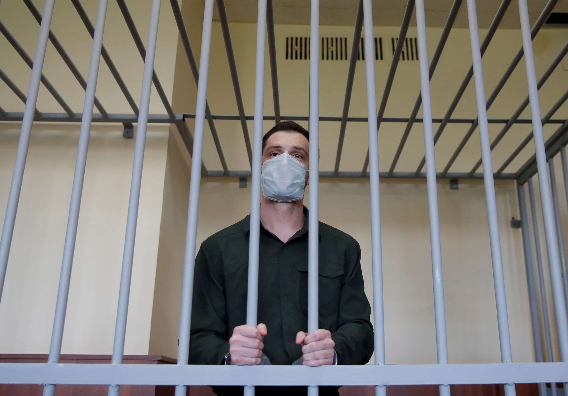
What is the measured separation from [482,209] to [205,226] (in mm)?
1725

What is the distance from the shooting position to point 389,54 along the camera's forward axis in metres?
3.50

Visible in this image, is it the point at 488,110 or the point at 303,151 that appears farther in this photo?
the point at 488,110

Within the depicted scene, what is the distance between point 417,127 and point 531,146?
74 centimetres

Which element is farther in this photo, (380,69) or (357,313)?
(380,69)

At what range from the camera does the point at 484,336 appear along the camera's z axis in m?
2.83

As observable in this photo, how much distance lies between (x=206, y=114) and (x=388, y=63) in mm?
1681

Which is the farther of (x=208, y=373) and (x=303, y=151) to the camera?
(x=303, y=151)

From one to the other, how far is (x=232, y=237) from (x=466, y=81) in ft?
3.76

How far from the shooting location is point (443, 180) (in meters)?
3.09

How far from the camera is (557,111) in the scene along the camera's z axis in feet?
10.7

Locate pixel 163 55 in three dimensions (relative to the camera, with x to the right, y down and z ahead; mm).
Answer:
(-644, -760, 2611)

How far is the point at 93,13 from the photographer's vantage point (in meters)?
2.72

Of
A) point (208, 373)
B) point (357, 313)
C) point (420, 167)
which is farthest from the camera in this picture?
point (420, 167)

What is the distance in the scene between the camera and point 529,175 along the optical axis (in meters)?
2.83

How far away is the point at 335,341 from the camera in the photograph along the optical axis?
4.16 feet

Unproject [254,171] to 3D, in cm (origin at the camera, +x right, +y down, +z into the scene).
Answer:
(-7, -6, 110)

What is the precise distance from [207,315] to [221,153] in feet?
4.48

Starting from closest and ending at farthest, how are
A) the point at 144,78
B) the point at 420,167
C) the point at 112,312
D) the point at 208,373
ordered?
the point at 208,373
the point at 144,78
the point at 112,312
the point at 420,167

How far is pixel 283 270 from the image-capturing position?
1.56 meters

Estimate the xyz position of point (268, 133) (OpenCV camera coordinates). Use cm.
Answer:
(-6, -24, 178)

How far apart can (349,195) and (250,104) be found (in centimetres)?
93

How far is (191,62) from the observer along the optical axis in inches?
77.2
